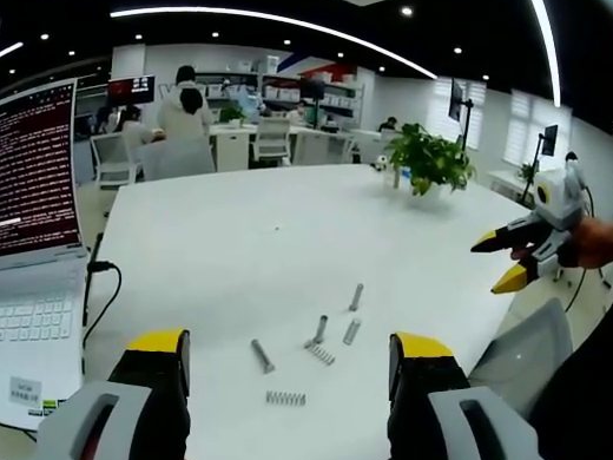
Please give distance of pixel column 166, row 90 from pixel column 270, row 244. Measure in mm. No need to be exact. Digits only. 5820
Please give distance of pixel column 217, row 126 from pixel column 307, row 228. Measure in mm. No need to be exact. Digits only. 3298
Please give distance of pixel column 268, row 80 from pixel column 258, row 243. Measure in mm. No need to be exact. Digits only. 5709
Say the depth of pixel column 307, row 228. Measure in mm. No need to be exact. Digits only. 720
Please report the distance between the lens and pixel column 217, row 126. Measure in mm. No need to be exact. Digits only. 3325
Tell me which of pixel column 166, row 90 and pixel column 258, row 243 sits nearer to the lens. pixel column 258, row 243
